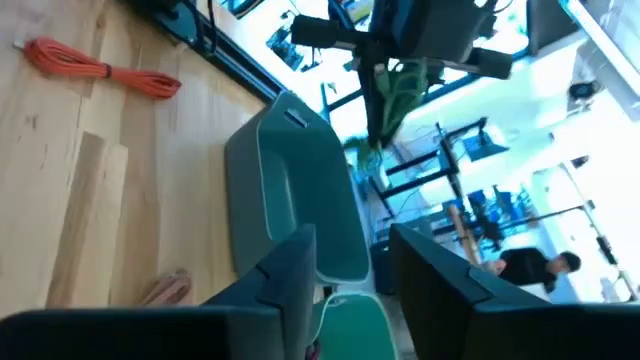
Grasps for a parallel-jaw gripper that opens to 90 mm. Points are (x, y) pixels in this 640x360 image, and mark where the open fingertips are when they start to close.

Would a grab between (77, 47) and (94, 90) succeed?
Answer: Yes

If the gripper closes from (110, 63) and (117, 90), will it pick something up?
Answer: Yes

